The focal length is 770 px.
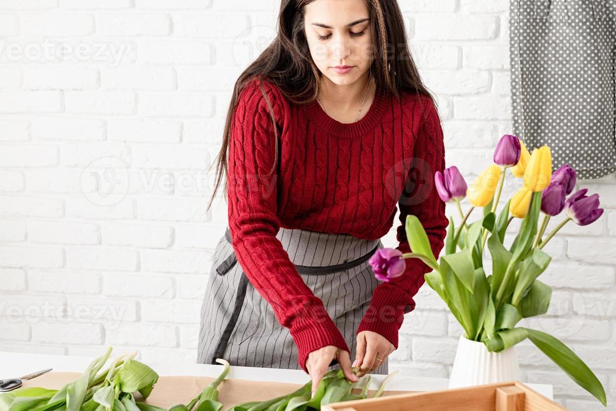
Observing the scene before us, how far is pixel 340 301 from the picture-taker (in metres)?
1.52

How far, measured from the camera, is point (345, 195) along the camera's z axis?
57.1 inches

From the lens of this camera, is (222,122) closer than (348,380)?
No

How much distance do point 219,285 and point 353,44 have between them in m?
0.58

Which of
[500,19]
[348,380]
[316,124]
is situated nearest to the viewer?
[348,380]

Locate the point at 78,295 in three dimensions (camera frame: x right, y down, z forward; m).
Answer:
(-0.74, 0.29, 2.45)

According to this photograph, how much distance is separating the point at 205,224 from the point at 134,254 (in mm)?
252

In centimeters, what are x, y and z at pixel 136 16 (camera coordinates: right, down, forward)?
(-51, -56, 228)

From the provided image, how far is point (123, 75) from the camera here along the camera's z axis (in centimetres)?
231

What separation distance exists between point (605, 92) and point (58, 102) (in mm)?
1591

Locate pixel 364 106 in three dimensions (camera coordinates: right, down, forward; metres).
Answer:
(0.11, -0.19, 1.50)

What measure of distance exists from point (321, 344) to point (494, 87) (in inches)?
48.9

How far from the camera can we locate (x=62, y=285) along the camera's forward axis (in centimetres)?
245

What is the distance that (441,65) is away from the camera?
217 centimetres

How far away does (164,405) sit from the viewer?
115cm

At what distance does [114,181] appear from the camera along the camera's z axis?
7.74 feet

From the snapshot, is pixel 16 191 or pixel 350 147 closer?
pixel 350 147

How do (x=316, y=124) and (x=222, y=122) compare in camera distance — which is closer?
(x=316, y=124)

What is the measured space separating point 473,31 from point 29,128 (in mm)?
1374

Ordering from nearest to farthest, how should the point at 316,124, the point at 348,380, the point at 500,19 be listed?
the point at 348,380
the point at 316,124
the point at 500,19

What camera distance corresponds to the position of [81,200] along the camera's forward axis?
2.40 meters

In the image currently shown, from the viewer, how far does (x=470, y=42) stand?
2156 mm

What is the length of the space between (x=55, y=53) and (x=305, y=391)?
1.61 m
